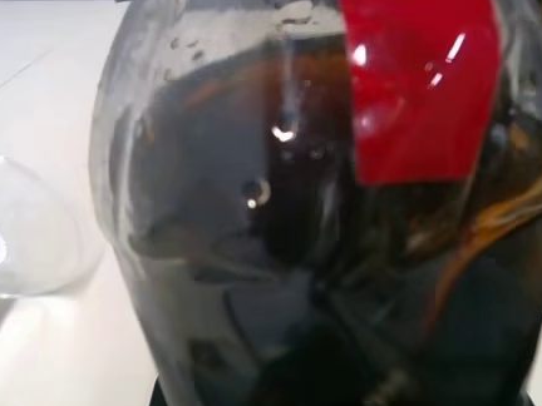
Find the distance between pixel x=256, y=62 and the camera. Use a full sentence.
Along the camera's viewing axis, pixel x=256, y=62 is 12.4 cm out.

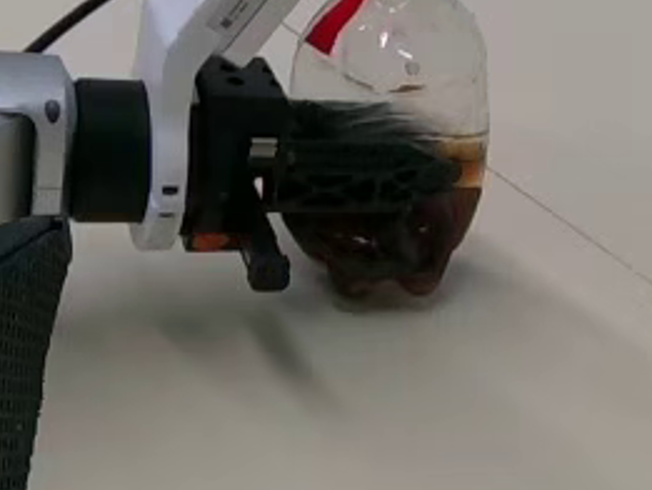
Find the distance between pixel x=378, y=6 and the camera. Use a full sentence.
Along the camera's viewing axis, pixel x=378, y=6 is 33.8 cm out.

